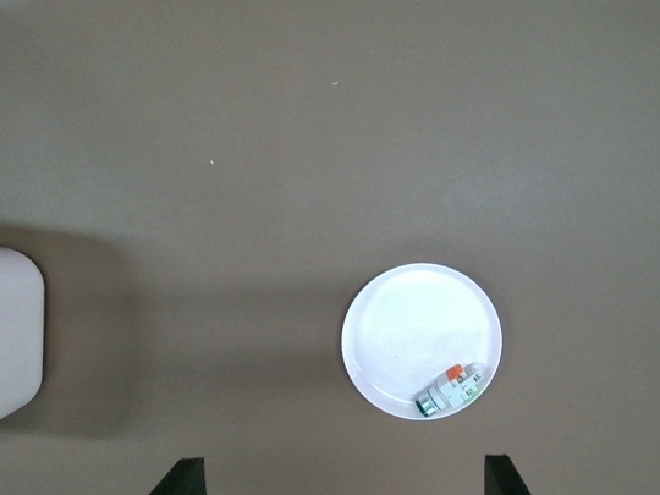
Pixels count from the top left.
What is the lateral distance, with direction, from the gripper tips to the plate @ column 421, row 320?
a. right: 6.6 centimeters b. left: 6.6 centimeters
a
How far forward until the jaws are level with the plate?
a. 39.0 centimeters b. 175.7 centimeters c. 18.4 centimeters d. 82.8 centimeters
a
